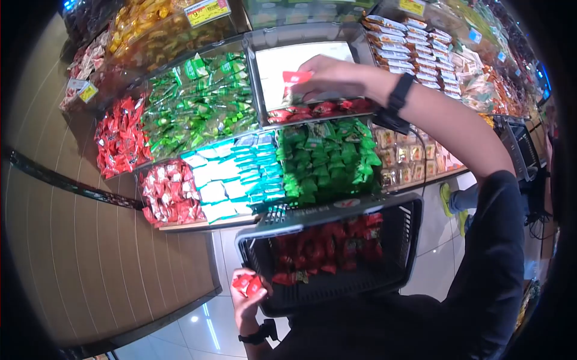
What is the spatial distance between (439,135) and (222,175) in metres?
0.551

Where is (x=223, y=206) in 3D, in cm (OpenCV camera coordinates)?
(-19.3, 8.4, 57.9)

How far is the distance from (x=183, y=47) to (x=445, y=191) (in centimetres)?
183.0

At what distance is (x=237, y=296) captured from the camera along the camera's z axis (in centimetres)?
37.0

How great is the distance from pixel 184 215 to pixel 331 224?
20.68 inches

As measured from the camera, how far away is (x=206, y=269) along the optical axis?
1014 mm

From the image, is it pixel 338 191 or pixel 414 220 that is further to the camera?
pixel 338 191

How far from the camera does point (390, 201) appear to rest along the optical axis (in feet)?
1.288

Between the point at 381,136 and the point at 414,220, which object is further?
the point at 381,136

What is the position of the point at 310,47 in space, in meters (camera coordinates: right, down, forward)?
(0.079, -0.377, 0.421)

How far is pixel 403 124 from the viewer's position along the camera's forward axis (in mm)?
243

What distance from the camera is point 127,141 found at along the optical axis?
404 mm

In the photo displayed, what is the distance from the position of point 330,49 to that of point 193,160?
0.534m

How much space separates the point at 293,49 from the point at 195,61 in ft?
0.871

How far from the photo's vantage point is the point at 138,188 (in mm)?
586

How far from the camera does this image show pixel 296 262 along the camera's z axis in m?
0.594

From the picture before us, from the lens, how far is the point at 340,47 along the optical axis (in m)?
0.410

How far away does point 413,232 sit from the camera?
40.7 cm

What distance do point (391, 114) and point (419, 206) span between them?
28.5 centimetres

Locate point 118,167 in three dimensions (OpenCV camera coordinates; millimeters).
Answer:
(-494, -39, 391)
